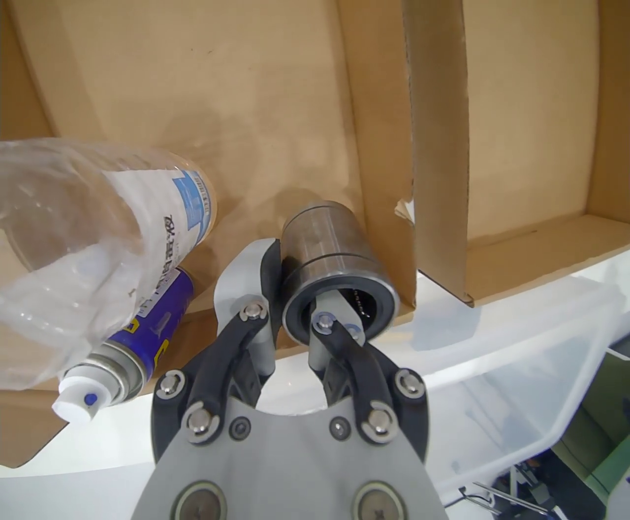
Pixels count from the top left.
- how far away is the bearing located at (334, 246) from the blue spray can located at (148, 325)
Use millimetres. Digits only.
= 108
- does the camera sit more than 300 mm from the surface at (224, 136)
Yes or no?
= No.
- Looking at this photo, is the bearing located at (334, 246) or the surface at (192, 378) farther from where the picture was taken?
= bearing located at (334, 246)
